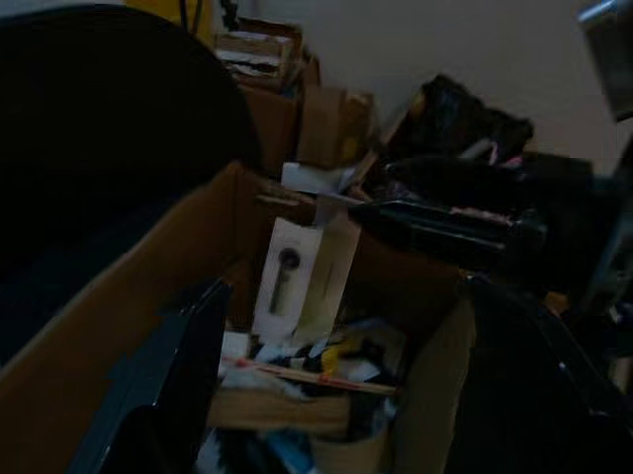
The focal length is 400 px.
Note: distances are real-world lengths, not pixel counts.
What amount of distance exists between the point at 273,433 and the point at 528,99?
92.3cm

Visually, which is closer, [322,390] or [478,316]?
[478,316]

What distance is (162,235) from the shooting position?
0.38 metres

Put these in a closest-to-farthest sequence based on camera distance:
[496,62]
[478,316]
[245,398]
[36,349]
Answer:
[478,316] → [36,349] → [245,398] → [496,62]

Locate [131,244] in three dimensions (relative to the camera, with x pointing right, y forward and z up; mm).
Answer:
(-173, 369, -7)

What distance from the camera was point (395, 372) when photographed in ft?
1.61

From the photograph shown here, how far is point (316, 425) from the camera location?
1.276 feet

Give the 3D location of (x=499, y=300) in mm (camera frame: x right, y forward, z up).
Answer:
(41, 92, -14)

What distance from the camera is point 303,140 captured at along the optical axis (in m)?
1.07

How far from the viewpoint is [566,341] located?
0.07 metres

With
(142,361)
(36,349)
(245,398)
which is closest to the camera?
(142,361)

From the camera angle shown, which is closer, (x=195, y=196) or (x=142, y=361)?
(x=142, y=361)

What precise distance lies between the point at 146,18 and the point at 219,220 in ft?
0.69

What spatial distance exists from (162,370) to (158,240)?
0.33m

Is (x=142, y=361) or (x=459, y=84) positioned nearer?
(x=142, y=361)

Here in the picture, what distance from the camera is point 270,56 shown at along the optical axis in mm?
1008

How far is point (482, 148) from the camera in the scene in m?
0.90

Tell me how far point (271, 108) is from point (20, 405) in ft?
2.86

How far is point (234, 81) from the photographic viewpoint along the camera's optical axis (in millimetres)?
426

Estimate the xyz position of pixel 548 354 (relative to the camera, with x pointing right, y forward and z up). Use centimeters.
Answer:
(4.1, 7.3, -2.1)

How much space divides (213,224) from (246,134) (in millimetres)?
107

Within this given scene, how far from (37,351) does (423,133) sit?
850 millimetres

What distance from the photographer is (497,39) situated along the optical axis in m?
0.91
